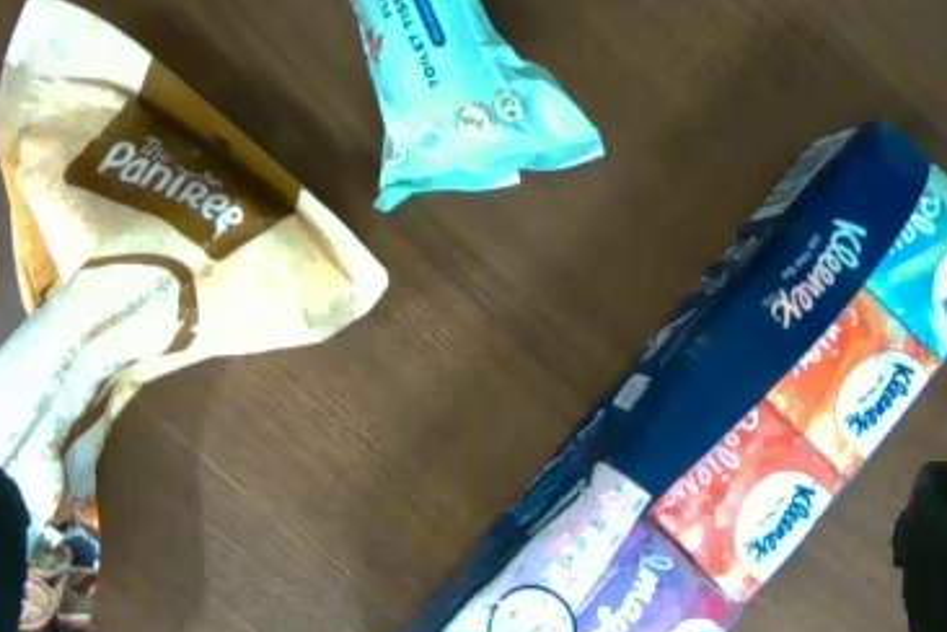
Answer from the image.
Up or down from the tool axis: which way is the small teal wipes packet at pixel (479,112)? down
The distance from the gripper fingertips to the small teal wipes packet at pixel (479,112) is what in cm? 19.9 cm
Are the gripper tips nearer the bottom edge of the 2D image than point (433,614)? no
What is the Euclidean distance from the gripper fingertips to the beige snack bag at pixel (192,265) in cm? 20.1 cm
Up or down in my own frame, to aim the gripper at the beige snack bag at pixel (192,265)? down
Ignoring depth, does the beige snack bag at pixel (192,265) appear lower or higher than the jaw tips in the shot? higher
